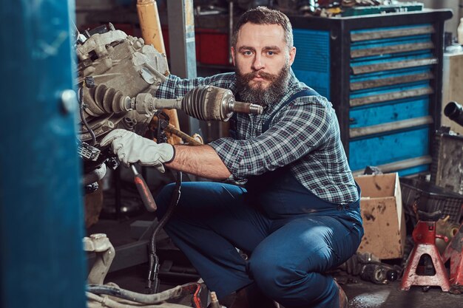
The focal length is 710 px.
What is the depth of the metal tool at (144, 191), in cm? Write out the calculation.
Edges: (132, 164), (153, 211)
True span across the line of sight ~ 14.9 cm
Span in pixels = sqrt((153 - 132)**2 + (211 - 164)**2) = 51 px
Depth = focal length * true span / span in pixels = 710 * 14.9 / 51 = 207.4 cm
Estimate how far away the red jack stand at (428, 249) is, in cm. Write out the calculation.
Edges: (424, 220), (424, 286)
True span across the line of sight ~ 28.5 cm
Span in pixels = 286 - 220 = 66 px
Depth = focal length * true span / span in pixels = 710 * 28.5 / 66 = 306.6 cm
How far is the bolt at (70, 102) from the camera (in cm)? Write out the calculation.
Edges: (69, 89), (69, 113)
True span across the line of sight ~ 3.8 cm
Span in pixels = 113 - 89 = 24 px
Depth = focal length * true span / span in pixels = 710 * 3.8 / 24 = 112.4 cm
